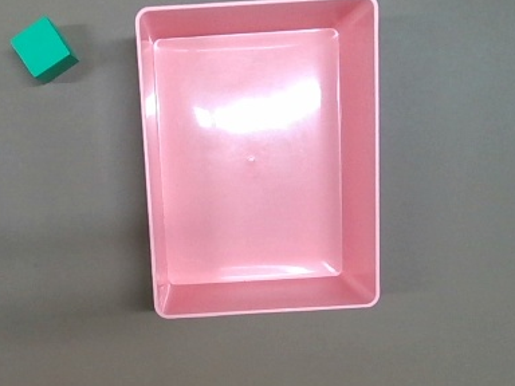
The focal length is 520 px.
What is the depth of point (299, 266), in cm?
65.0
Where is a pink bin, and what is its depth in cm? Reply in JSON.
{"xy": [360, 152], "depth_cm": 57.5}
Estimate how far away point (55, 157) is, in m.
0.631
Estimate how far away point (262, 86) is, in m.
0.615
